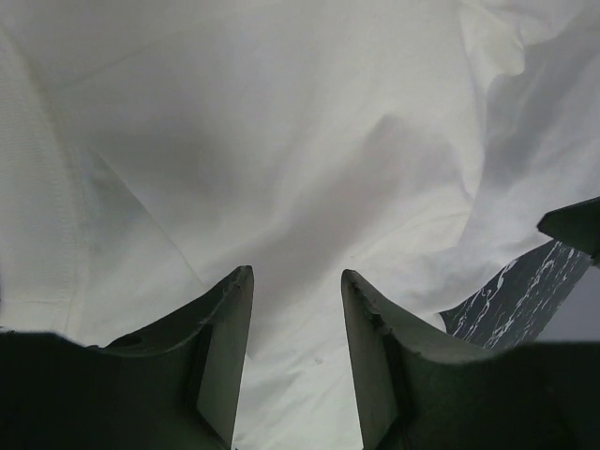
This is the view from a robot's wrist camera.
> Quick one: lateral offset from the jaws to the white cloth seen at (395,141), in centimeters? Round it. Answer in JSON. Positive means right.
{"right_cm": 5}
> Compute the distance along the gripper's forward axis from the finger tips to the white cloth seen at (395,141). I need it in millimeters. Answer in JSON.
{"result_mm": 91}
